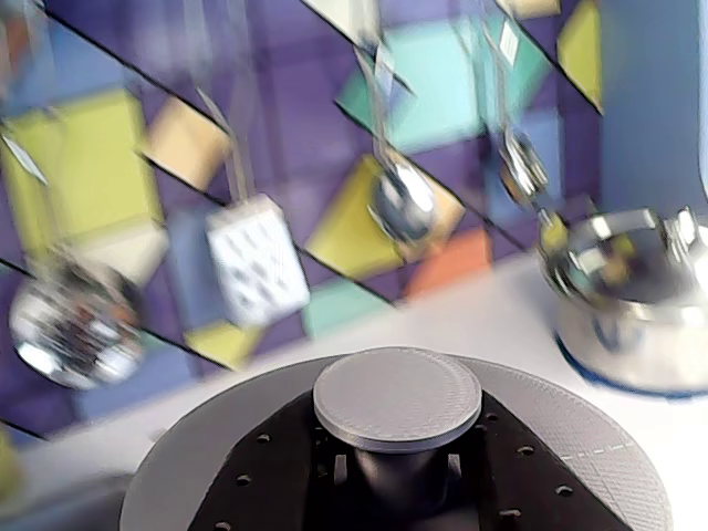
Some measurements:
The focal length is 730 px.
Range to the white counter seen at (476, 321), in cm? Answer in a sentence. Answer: The photo places the white counter seen at (476, 321) at a depth of 34.3 cm.
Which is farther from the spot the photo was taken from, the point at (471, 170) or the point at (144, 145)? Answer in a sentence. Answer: Of the point at (471, 170) and the point at (144, 145), the one sitting further away is the point at (471, 170).
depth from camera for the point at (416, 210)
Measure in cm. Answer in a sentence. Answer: The point at (416, 210) has a depth from the camera of 32.6 cm.
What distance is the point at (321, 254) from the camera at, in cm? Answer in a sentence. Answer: The z-distance from the camera to the point at (321, 254) is 33.6 cm.
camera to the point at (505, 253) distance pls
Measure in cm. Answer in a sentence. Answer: In this image, the depth of the point at (505, 253) is roughly 39.4 cm.
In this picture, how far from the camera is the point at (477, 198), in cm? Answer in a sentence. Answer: In this image, the depth of the point at (477, 198) is roughly 37.2 cm.
